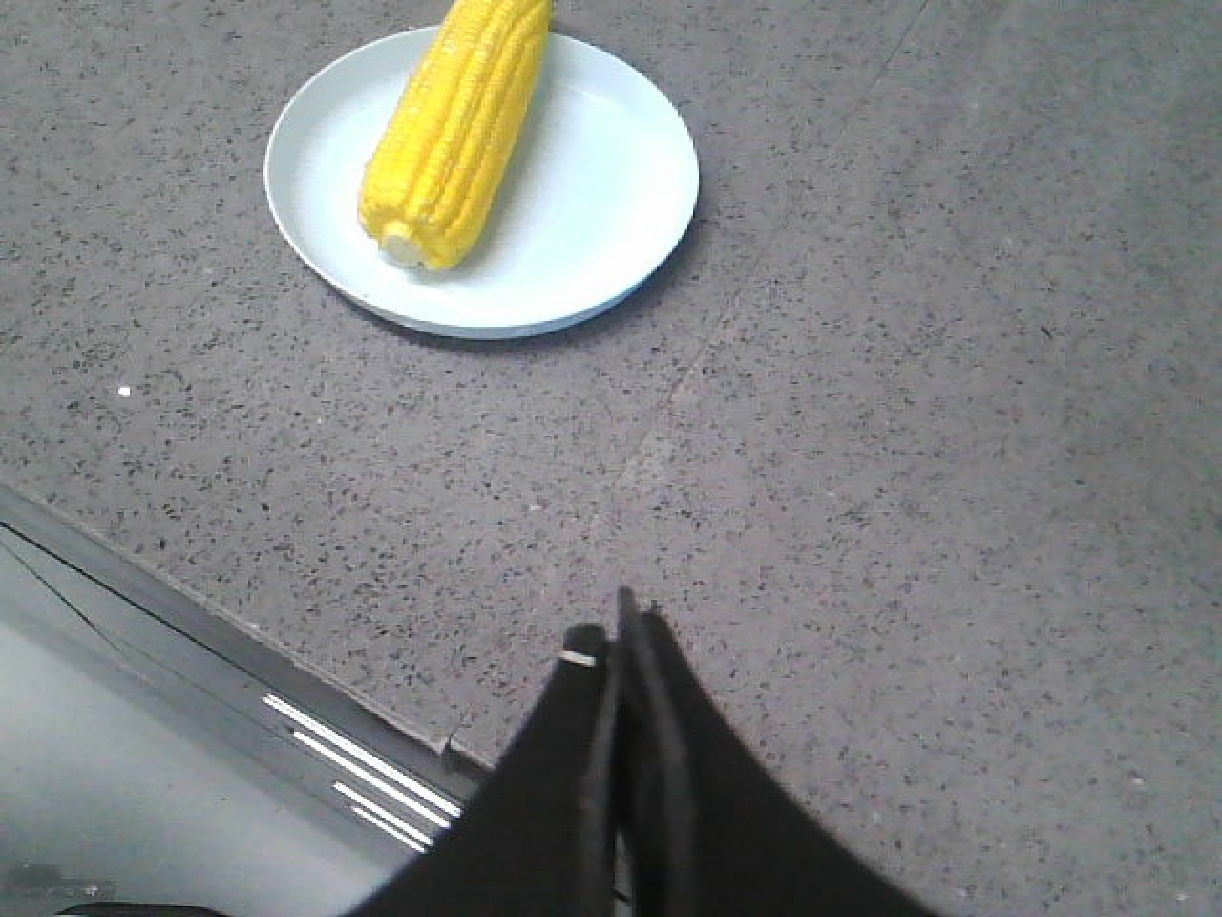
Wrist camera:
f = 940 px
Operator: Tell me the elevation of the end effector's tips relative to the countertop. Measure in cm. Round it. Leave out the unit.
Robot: 19
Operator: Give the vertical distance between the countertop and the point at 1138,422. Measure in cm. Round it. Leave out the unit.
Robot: 0
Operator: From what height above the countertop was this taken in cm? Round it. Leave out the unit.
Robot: 30
